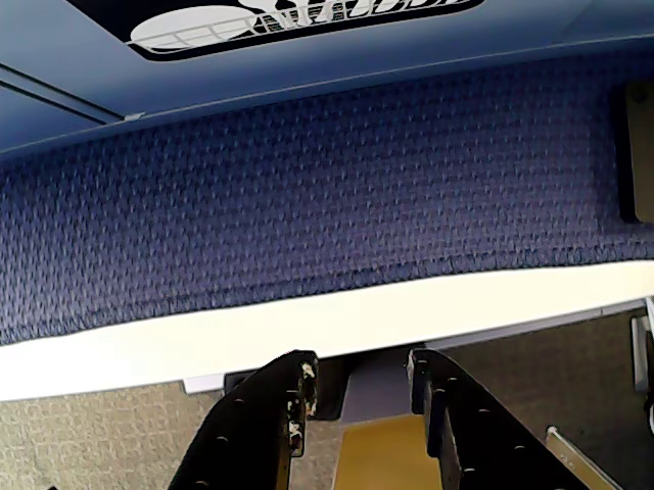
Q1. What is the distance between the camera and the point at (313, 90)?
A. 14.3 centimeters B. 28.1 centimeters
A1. B

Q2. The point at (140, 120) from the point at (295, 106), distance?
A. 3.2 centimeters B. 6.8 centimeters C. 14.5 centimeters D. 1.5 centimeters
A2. B

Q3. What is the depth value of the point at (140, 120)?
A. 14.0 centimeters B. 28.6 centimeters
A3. B

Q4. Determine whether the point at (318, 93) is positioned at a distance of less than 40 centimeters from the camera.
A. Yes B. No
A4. A

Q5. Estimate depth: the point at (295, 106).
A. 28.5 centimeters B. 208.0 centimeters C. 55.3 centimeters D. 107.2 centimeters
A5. A

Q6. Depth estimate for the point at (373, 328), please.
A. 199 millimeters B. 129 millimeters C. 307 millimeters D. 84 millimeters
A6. C

